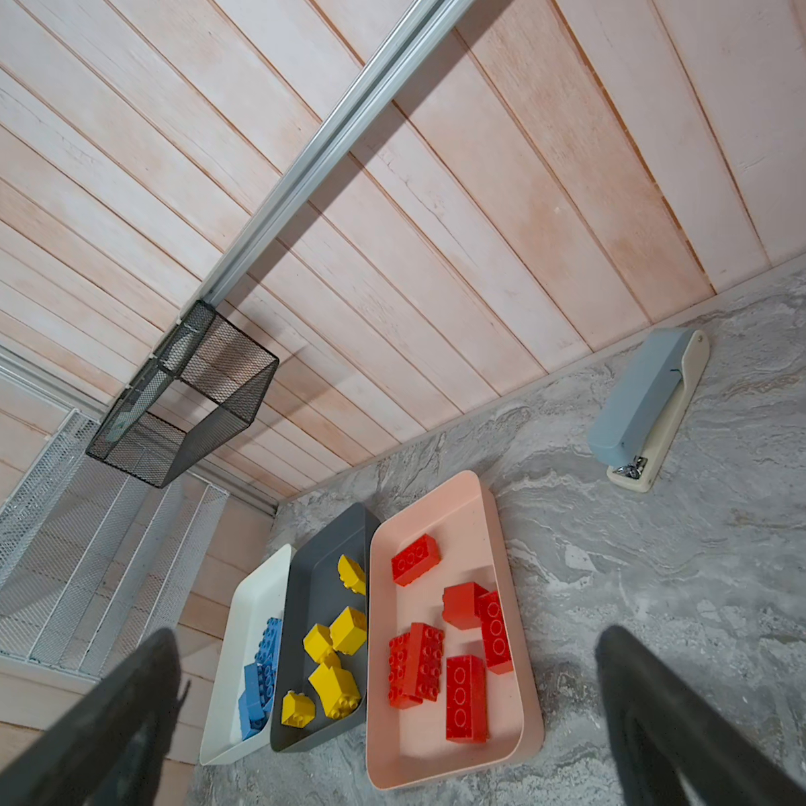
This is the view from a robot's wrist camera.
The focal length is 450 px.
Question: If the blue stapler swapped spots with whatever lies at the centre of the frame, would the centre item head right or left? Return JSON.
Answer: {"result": "right"}

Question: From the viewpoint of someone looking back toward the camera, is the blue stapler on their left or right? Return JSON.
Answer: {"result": "left"}

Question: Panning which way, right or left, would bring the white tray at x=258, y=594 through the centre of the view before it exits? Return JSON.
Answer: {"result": "left"}

